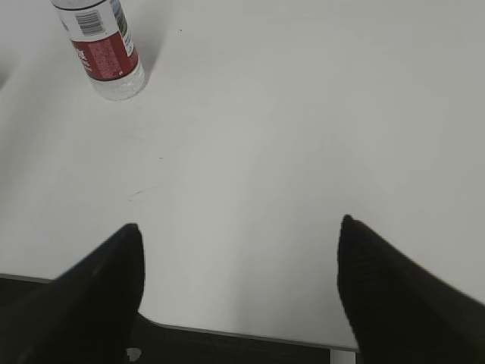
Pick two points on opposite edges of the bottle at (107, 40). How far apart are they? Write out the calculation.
True span ≈ 6.1 cm
Edges: (77, 55), (129, 30)
Span in the image = √((129 − 77)² + (55 − 30)²) = 58 px
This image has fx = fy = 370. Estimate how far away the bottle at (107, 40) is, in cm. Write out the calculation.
Distance from the camera = focal length × true span / span in the image = 370 × 6.1 / 58 = 38.9 cm
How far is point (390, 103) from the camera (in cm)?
44.0
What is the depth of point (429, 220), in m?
0.35
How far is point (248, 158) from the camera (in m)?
0.40
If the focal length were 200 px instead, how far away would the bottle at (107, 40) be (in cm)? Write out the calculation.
Distance from the camera = focal length × true span / span in the image = 200 × 6.1 / 58 = 21.0 cm
